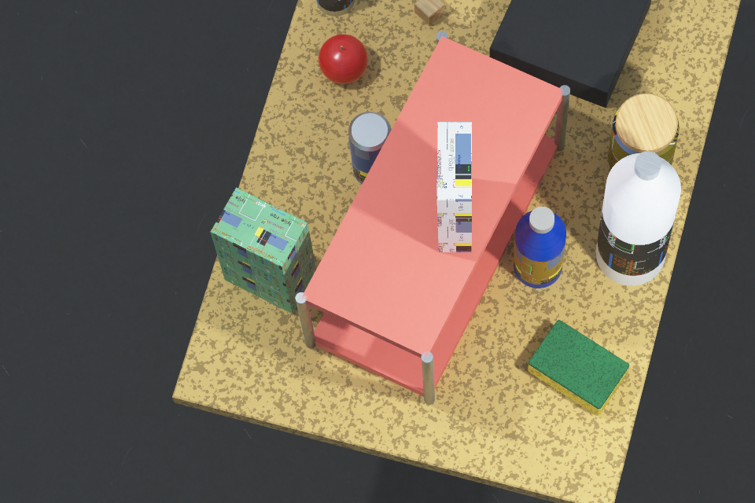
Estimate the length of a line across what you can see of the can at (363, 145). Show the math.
Actual size: about 4.2 cm
Endpoints: (348, 137), (378, 153)
Apparent size = sqrt((378 - 348)^2 + (153 - 137)^2) = 34 px
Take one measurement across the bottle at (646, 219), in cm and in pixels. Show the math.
Actual size: about 8.5 cm
Endpoints: (602, 212), (672, 224)
Apparent size = sqrt((672 - 602)^2 + (224 - 212)^2) = 71 px
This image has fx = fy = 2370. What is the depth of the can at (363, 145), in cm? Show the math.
Depth = focal length * actual size / apparent size = 2370 * 4.2 / 34 = 292.8 cm
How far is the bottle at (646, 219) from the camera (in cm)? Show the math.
Depth = focal length * actual size / apparent size = 2370 * 8.5 / 71 = 283.7 cm
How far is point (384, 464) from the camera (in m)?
3.623
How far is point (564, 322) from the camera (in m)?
2.938
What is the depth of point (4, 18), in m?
3.895
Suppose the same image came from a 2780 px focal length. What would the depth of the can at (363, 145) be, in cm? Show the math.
Depth = focal length * actual size / apparent size = 2780 * 4.2 / 34 = 343.4 cm
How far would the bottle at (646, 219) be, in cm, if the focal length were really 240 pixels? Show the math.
Depth = focal length * actual size / apparent size = 240 * 8.5 / 71 = 28.7 cm
